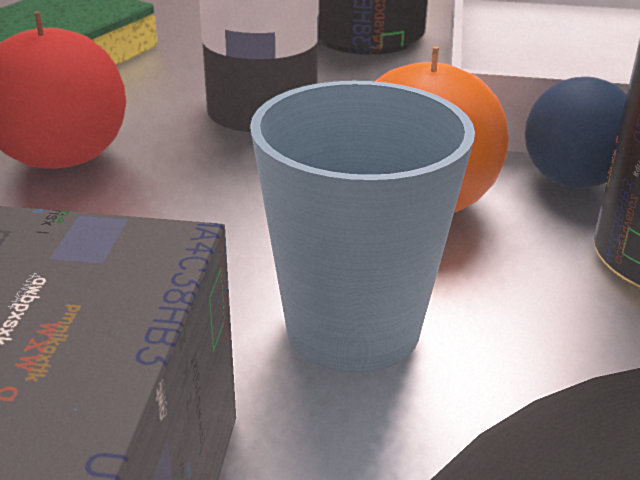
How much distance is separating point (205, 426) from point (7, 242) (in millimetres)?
70

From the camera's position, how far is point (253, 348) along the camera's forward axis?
0.30 meters

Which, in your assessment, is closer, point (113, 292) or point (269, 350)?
point (113, 292)

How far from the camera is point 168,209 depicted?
374mm

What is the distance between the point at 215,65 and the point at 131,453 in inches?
11.67

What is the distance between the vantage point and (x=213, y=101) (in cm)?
44.2

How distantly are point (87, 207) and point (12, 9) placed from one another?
0.20 meters

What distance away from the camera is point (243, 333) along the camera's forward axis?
30.5 centimetres

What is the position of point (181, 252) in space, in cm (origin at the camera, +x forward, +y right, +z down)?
(21.6, -3.5, 0.3)

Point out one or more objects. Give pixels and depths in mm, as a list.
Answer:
- ball [575,131]: 363 mm

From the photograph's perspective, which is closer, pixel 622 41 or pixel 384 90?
pixel 384 90

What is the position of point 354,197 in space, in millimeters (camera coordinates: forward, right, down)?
(239, 10, -12)

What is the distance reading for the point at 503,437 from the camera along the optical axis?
0.799ft

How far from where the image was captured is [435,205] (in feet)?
0.82

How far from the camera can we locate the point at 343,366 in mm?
286

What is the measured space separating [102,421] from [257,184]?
0.24 metres

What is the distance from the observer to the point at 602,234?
0.34m
